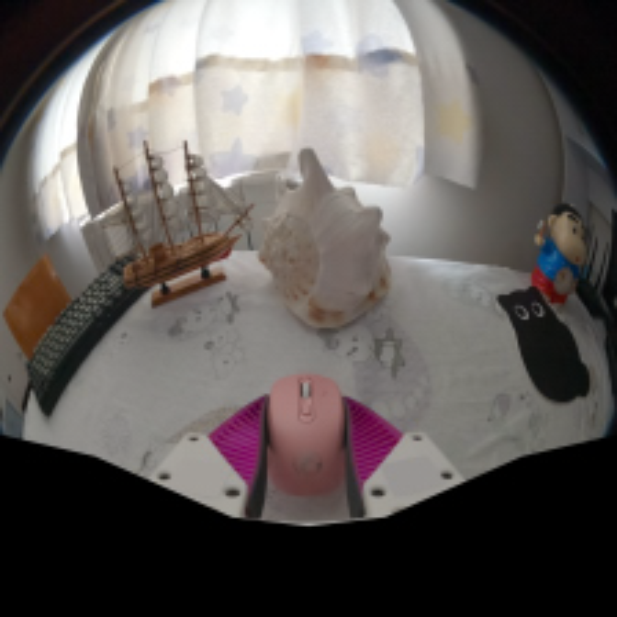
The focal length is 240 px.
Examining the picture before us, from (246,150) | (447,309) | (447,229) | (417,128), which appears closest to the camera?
(447,309)

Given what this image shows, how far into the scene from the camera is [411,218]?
0.59m

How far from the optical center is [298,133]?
41.2 centimetres

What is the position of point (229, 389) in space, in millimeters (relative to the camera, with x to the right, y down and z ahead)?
(-80, 84, 227)

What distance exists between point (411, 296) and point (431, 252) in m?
0.41

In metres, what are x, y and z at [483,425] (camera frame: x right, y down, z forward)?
(0.182, 0.123, 0.176)

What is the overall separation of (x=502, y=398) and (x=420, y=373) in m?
0.12

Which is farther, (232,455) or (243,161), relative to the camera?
(243,161)

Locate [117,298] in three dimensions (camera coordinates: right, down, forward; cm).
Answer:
(-31.0, -1.4, 29.6)

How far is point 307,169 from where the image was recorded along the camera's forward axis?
24.6cm

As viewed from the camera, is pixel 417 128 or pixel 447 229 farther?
pixel 447 229

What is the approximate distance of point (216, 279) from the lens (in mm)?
362

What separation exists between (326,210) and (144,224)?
0.776 ft

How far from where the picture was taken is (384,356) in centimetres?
25.5

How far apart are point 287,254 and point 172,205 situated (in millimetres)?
172

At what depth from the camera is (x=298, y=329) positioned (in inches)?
11.38

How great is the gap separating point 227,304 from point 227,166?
14.35 inches

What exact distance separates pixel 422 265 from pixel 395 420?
0.952 ft

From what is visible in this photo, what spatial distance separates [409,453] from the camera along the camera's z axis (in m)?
0.08

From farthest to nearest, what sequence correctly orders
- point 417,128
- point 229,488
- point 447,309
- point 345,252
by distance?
point 417,128 > point 447,309 > point 345,252 > point 229,488

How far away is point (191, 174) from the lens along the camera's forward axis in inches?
9.93

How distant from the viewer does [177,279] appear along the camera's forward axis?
0.36 metres

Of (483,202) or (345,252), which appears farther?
(483,202)
